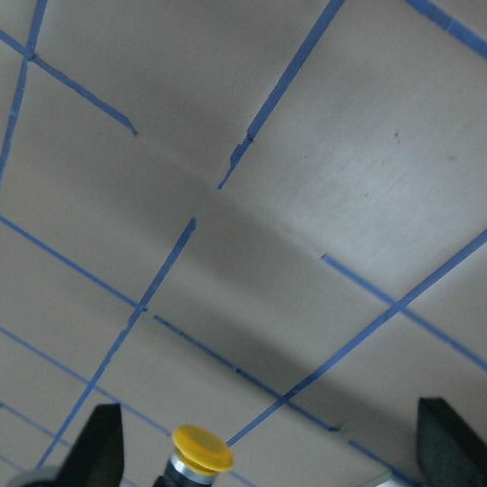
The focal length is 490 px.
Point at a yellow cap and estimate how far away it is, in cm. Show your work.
Position in the image: (204, 451)
Edge pixels: (172, 436), (231, 466)
Apparent size = sqrt((231 - 172)^2 + (466 - 436)^2) = 66 px
Real size ≈ 5.1 cm
Depth = focal length * real size / apparent size = 490 * 5.1 / 66 = 37.9 cm
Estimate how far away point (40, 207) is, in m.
0.624
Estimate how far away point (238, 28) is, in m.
0.428
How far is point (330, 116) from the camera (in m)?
0.445
